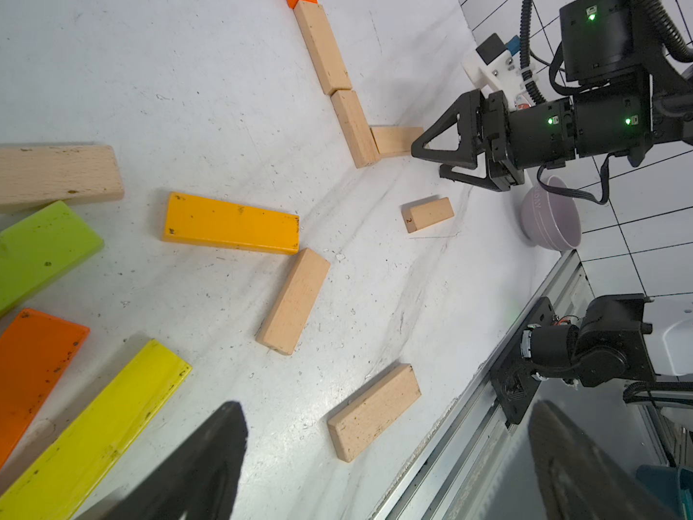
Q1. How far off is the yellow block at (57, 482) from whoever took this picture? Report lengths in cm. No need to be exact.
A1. 15 cm.

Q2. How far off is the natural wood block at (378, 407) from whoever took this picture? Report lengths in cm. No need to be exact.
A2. 27 cm.

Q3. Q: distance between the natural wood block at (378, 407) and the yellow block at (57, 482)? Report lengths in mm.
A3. 194 mm.

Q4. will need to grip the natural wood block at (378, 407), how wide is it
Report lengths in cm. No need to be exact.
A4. 4 cm.

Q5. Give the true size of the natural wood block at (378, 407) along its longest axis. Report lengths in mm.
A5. 89 mm.

